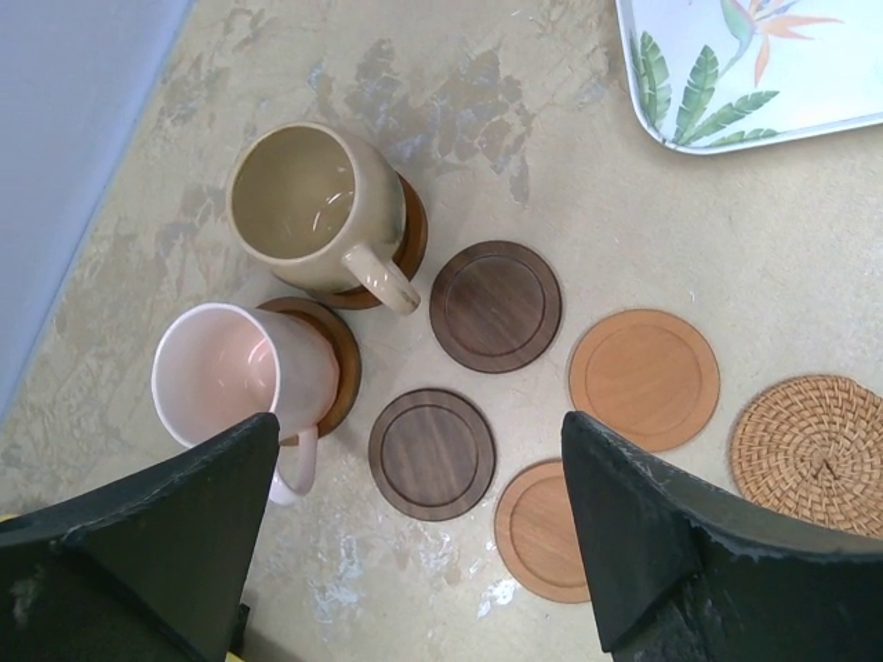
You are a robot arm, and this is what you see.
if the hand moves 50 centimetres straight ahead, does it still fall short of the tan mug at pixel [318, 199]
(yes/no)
No.
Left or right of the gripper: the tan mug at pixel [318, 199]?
Left.
